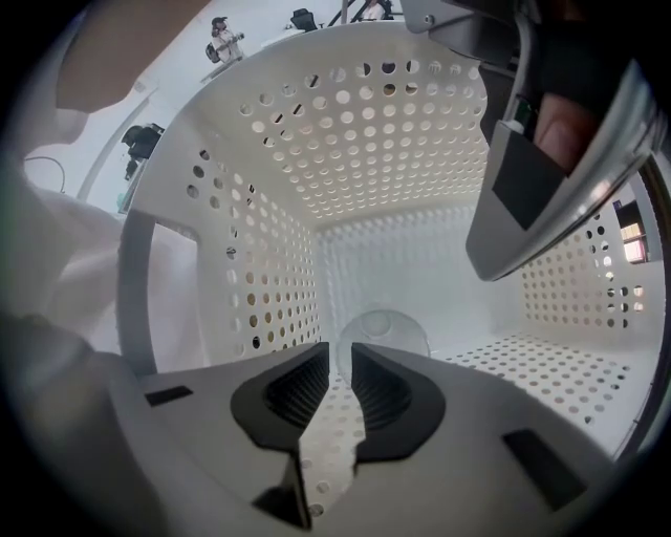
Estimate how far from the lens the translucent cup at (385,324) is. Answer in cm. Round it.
20 cm.
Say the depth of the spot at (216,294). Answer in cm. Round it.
8 cm.
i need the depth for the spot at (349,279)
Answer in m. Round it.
0.21 m.
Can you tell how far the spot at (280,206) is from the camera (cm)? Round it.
15 cm.
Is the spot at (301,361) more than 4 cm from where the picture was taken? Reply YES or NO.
YES.
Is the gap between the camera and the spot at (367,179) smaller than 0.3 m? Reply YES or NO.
YES.
